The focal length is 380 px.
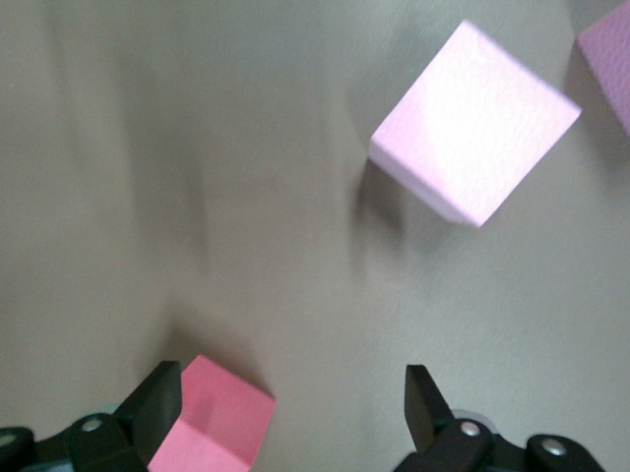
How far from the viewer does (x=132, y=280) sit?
24.7 cm

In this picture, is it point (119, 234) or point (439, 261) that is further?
point (119, 234)

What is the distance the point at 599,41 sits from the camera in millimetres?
196

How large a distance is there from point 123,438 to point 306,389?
158mm

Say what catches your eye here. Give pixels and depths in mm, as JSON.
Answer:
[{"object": "pink block", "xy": [472, 123], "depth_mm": 155}]

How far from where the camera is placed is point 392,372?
23.4 cm

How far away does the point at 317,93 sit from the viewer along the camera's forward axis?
220 millimetres

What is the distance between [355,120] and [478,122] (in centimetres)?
8.1

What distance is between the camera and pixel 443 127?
156 millimetres

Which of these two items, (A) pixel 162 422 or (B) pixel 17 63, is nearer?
(A) pixel 162 422

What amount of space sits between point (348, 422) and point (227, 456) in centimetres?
8.5

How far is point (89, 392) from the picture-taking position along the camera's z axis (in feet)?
0.854

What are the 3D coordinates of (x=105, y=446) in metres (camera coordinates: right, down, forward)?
(-0.052, 0.050, 0.092)

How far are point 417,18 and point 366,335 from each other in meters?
0.185

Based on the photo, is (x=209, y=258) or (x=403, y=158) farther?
(x=209, y=258)

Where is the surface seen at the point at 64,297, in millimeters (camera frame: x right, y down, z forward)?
(-170, 38, 254)

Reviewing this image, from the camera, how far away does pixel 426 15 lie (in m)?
0.209

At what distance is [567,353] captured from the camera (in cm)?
22.2
